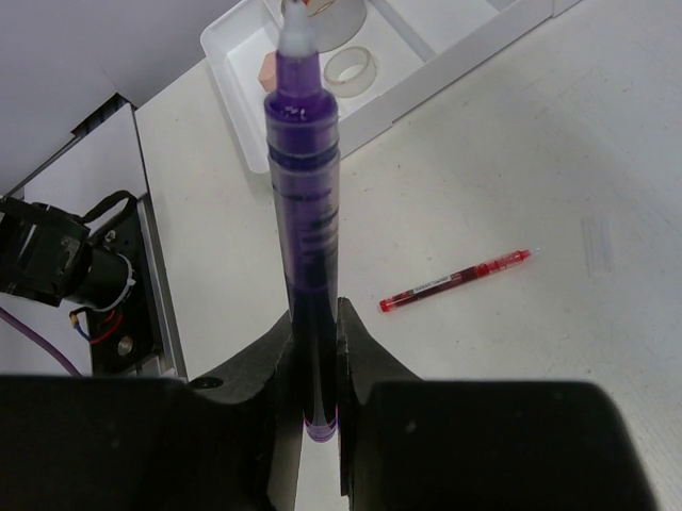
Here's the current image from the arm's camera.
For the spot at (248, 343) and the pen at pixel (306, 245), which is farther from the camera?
The spot at (248, 343) is the farther one.
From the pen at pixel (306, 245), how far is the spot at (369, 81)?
Close to 393 mm.
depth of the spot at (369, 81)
Depth: 415 mm.
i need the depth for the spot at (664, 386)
I'd estimate 244 mm.
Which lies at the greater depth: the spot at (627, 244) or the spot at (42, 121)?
The spot at (42, 121) is further.
